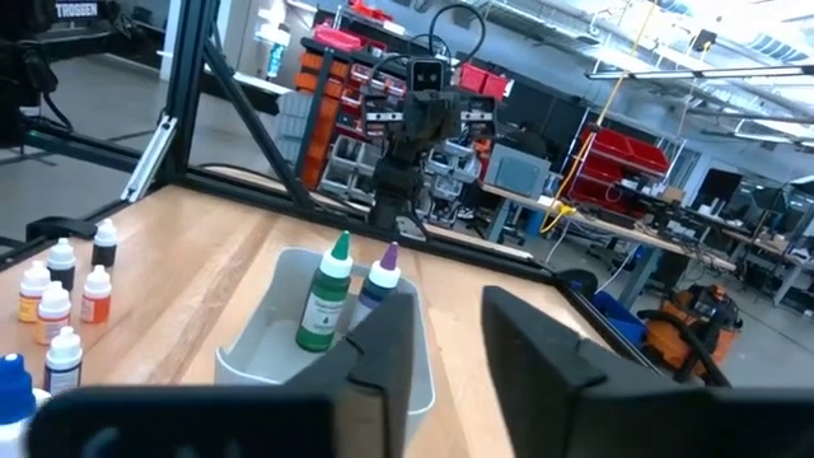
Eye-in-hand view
In this image, should the gripper shift left or right to widen the gap between itself and the green bottle?
Answer: right
For reaching the green bottle, does the tray near 235,373 go up or down in the picture?
Answer: up
To get the green bottle over to the tray near 235,373, would it have to move closer to the camera or farther from the camera?
Answer: closer
Along the horizontal axis, is the end effector left of the tray near 235,373?
Answer: no
